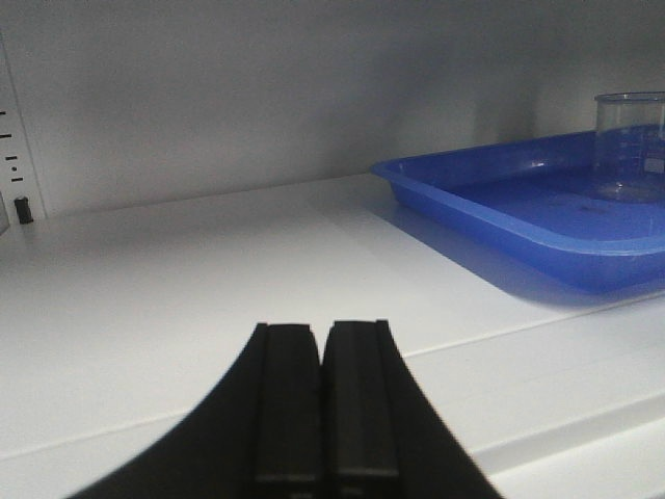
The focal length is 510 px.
In this image, is the bare shelf located at (209, 270) over 69 cm away from the camera? True or false?
=> false
Depth estimate for the small black peg located at (23, 208), please.
=> 48.3 cm
What's the camera's distance to the surface at (143, 198)?
=> 52.1 cm
Along the viewing direction, how far away is the tray located at (488, 213)?
=> 28.8 cm
